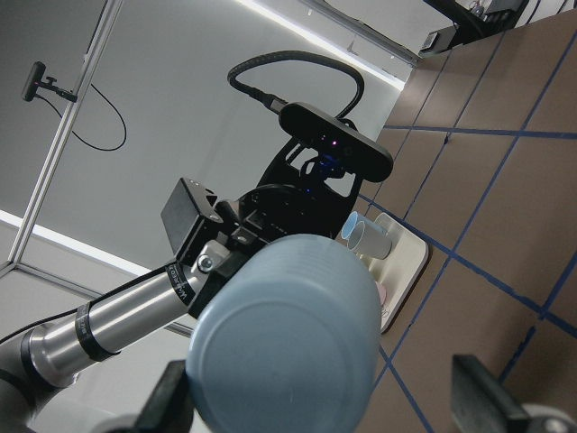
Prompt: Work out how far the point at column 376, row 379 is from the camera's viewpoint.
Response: Depth: 81.8 centimetres.

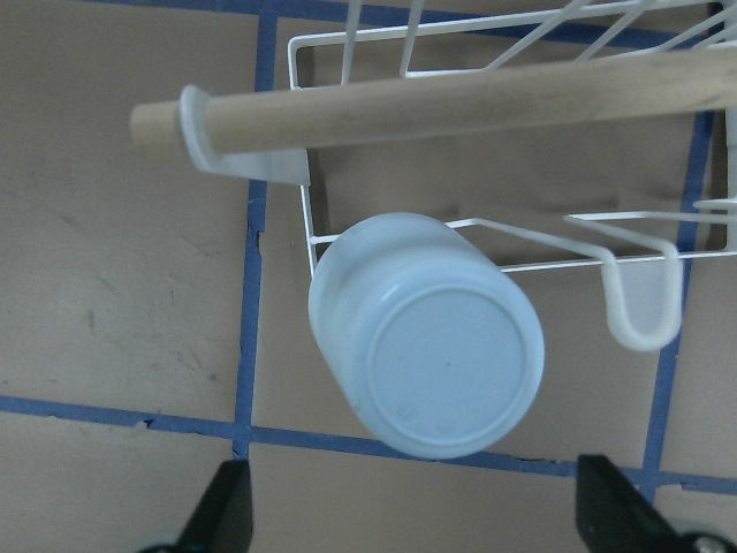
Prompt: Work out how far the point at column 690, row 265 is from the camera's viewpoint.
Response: Depth: 29.5 centimetres.

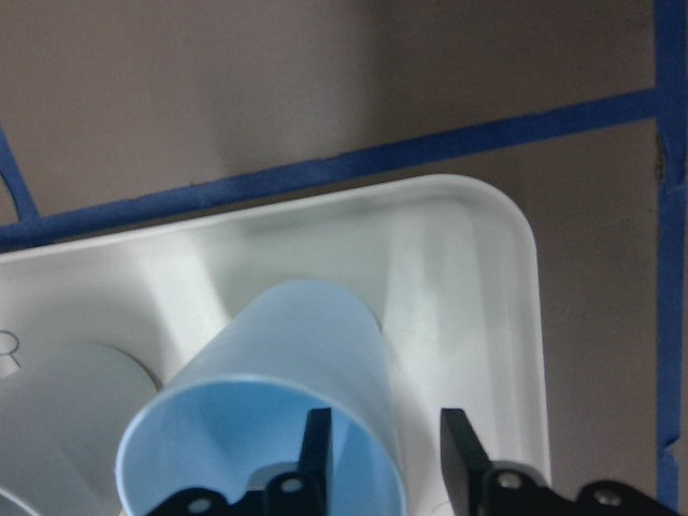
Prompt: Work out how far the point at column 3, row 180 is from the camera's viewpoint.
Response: Depth: 19.6 centimetres.

